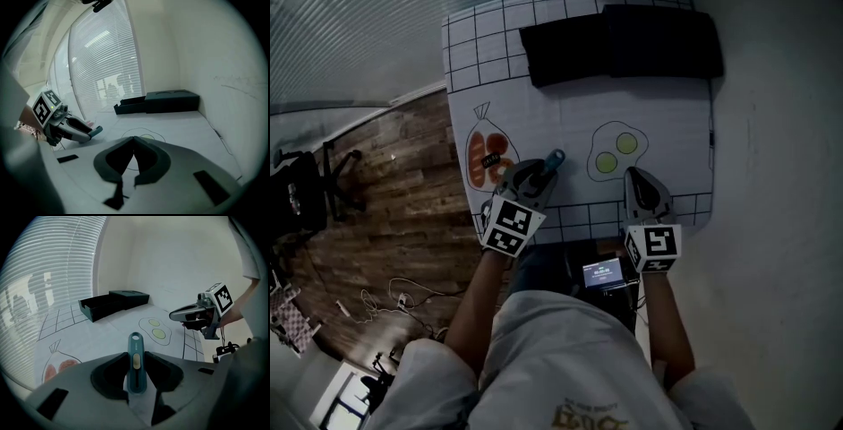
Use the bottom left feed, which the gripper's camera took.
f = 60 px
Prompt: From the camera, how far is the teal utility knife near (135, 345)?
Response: 11 centimetres

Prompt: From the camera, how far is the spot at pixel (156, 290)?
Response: 40 centimetres

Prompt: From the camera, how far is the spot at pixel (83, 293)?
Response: 31 centimetres

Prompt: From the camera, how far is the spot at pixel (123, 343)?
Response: 15 centimetres

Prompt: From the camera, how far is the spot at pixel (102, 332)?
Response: 16 centimetres

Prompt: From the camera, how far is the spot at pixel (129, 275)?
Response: 48 centimetres

